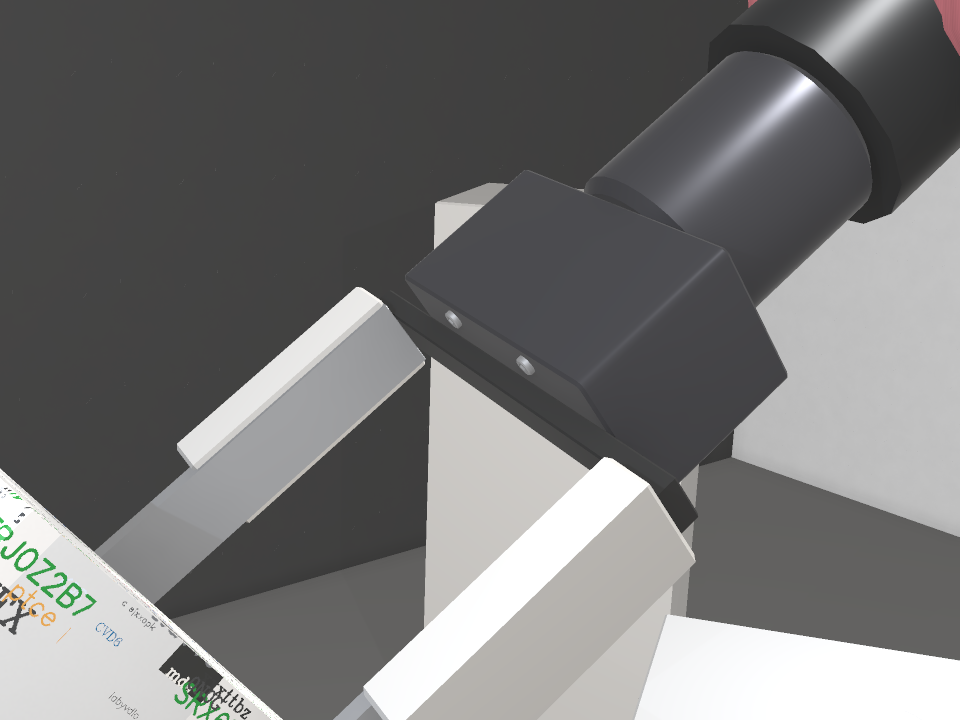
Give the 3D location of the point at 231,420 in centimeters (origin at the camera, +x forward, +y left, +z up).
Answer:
(32.9, 6.7, -1.6)

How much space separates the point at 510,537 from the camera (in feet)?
7.811

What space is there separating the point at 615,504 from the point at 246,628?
2883 millimetres

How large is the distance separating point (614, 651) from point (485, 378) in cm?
216.8

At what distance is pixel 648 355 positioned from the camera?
26.2cm

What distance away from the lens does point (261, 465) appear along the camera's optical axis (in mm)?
333

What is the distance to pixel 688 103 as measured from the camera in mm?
303

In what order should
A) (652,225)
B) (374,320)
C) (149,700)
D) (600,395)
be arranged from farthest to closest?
(374,320) → (652,225) → (600,395) → (149,700)

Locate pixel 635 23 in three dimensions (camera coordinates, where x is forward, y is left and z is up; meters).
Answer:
(3.593, -0.458, 0.992)

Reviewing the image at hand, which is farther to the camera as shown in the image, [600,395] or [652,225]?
[652,225]

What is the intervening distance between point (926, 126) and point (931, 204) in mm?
3592

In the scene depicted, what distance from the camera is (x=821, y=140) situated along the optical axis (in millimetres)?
291

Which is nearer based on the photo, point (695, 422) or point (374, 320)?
point (695, 422)

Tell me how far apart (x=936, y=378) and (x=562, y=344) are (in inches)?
145.77

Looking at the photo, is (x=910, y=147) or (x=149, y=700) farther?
(x=910, y=147)

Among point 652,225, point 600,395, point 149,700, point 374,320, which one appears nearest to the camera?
point 149,700

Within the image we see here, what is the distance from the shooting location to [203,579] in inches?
120.32

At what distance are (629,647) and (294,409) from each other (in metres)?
2.132

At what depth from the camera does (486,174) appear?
132.11 inches

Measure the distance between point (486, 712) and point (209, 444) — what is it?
0.125m

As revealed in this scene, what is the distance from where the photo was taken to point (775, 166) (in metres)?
0.289

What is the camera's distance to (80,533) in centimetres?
281.4

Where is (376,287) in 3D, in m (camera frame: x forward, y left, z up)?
(3.201, 0.272, 0.190)
